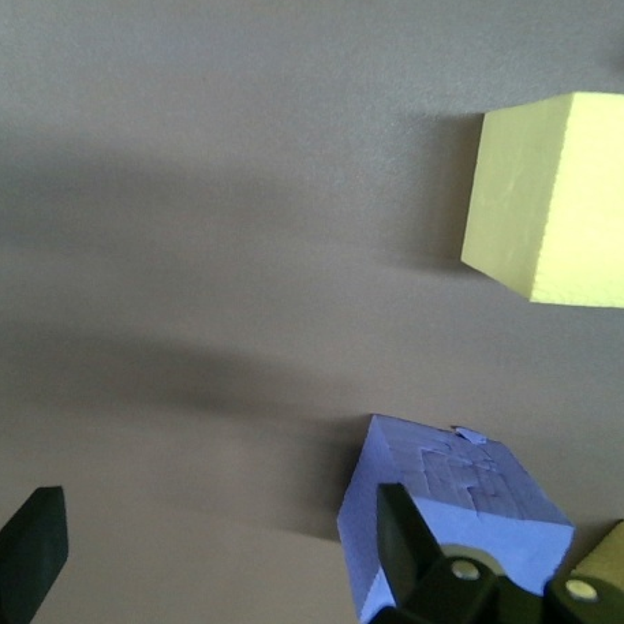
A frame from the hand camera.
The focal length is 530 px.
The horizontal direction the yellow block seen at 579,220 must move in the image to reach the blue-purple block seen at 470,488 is left.
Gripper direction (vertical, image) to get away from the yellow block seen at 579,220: down.
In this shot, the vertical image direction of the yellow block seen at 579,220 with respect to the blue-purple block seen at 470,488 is up.
